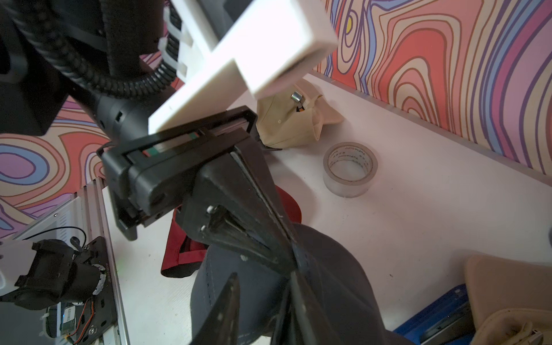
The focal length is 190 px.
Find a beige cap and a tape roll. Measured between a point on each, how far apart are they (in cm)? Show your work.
Beige cap: pixel (288, 127), depth ≈ 40.6 cm
Tape roll: pixel (355, 152), depth ≈ 40.5 cm
Offset in the image plane ≈ 14.9 cm
Depth offset = 40.6 − 40.5 = 0.1 cm
Straight-line distance = √(offset in the image plane² + depth offset²) = √(14.9² + 0.1²) = 14.9 cm
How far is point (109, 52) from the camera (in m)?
0.112
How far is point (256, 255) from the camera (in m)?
0.126
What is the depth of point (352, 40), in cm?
49.7
